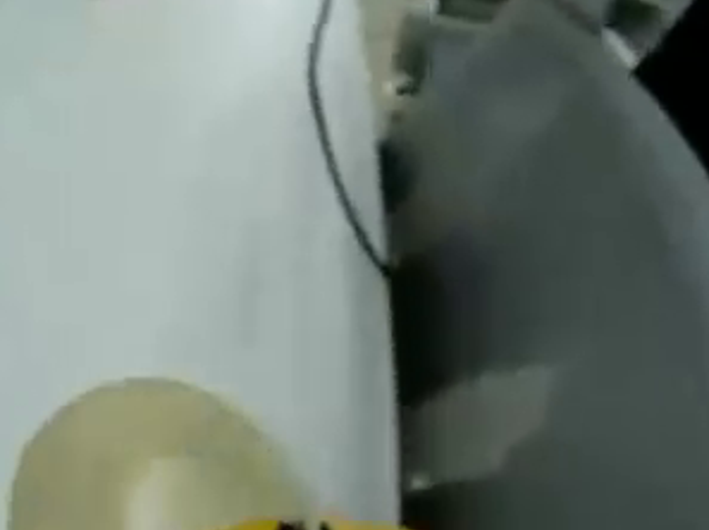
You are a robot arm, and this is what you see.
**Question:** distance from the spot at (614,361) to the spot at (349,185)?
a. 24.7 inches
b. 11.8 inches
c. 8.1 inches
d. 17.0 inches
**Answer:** c

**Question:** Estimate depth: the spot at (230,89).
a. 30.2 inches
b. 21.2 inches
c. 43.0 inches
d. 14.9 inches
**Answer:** d

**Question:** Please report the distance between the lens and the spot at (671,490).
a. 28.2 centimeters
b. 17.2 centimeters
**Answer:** b

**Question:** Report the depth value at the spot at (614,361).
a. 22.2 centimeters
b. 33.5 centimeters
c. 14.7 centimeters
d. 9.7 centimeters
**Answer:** a

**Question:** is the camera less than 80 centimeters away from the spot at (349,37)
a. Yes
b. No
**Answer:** a

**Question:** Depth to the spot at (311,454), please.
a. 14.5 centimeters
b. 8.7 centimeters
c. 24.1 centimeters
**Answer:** c

